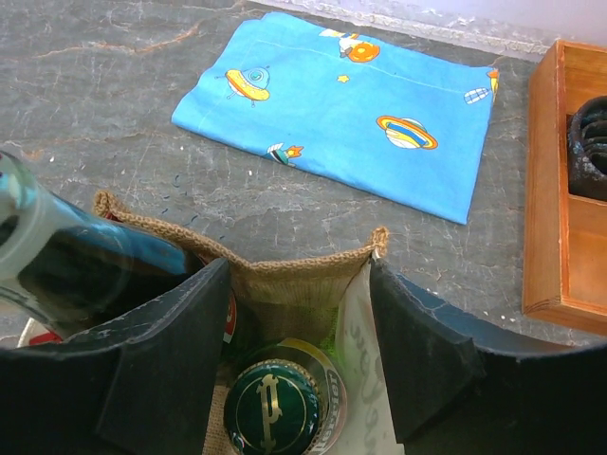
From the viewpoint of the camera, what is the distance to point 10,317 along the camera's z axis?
29.2 cm

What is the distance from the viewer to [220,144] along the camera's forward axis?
1.170ft

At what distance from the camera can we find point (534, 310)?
27.8cm

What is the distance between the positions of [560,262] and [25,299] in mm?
305

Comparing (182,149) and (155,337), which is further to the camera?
(182,149)

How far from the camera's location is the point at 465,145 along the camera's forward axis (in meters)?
0.345

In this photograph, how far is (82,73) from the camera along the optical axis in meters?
0.393

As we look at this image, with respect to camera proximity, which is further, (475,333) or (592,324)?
(592,324)

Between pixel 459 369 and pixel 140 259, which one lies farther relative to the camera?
pixel 140 259

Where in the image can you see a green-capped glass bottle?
(277,408)

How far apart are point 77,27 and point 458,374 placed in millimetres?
525

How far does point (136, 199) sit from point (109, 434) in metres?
0.302

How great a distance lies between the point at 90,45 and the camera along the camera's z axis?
0.409 meters

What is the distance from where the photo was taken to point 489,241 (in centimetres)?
31.8

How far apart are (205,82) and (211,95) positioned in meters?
0.018

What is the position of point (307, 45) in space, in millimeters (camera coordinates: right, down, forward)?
(5, -199, 399)

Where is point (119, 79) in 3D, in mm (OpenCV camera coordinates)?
(-196, -159, 390)

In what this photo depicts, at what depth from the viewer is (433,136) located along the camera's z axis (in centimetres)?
34.9
